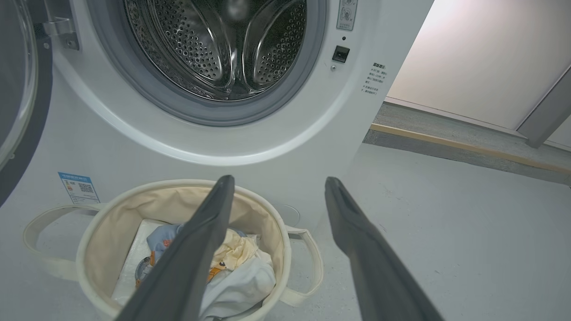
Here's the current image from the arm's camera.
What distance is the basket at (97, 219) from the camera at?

Approximately 33.3 centimetres.

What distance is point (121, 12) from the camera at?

Approximately 31.6 centimetres.

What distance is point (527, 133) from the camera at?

Approximately 132.2 centimetres.

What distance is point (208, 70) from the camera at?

Approximately 67.5 centimetres.

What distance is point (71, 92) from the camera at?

Approximately 35.4 centimetres.

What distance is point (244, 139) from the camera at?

Approximately 44.1 centimetres.

